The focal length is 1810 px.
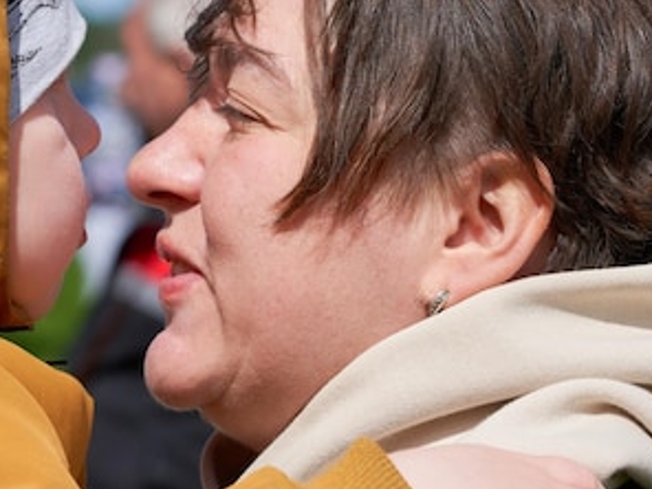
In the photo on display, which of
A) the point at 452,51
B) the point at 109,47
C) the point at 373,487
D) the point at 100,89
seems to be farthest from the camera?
the point at 109,47

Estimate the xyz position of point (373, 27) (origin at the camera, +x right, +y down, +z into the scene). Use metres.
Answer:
(0.06, -0.28, 2.32)

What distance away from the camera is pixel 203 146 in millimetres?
2485

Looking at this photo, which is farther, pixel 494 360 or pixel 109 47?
pixel 109 47

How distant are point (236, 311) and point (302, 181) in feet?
0.67

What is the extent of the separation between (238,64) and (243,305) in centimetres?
33

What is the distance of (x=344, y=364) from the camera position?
2.41 metres

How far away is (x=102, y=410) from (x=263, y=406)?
3044 mm

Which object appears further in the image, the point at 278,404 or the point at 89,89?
the point at 89,89

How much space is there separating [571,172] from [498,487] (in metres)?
0.51

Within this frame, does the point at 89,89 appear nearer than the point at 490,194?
No

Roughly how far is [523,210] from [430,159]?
139 millimetres

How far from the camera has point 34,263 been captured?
2447mm

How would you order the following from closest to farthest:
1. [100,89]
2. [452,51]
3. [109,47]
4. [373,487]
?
1. [373,487]
2. [452,51]
3. [100,89]
4. [109,47]

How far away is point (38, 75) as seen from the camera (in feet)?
8.02

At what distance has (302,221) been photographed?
7.67 ft

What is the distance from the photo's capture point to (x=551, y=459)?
2.10 m

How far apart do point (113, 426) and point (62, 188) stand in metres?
3.03

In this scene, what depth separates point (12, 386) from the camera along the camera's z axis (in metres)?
2.15

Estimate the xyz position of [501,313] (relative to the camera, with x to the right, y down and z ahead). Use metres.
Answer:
(0.21, 0.08, 2.20)

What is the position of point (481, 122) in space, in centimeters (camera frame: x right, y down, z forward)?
(20, -16, 232)

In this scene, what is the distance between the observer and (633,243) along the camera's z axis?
2.39 meters

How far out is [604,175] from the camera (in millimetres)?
2352
